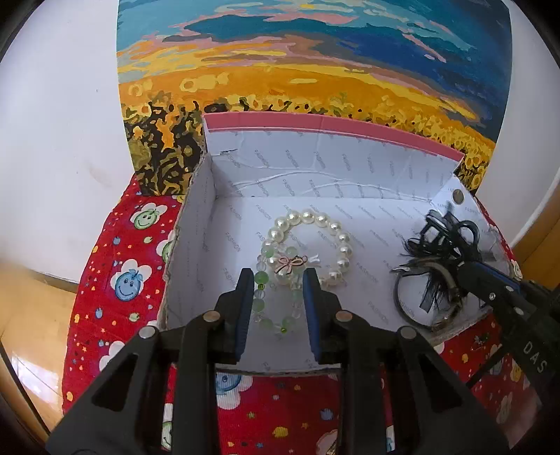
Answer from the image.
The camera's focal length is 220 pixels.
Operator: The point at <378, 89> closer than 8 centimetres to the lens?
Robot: no
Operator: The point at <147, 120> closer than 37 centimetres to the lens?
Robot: yes
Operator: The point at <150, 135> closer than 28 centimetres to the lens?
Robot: yes
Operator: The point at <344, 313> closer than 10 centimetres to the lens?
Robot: yes
